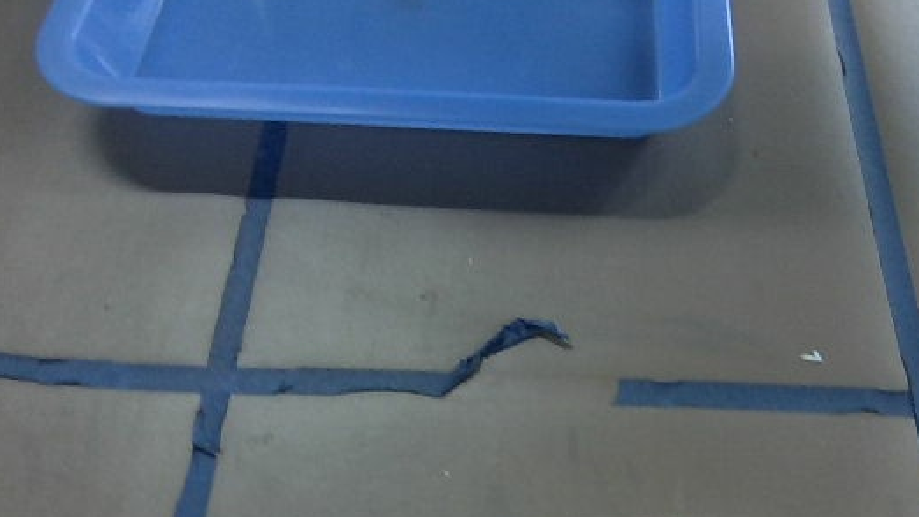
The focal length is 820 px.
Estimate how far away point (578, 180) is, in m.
0.318
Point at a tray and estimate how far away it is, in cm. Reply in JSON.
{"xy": [552, 27], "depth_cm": 35.8}
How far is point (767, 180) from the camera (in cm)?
32.0
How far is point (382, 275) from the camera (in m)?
0.298
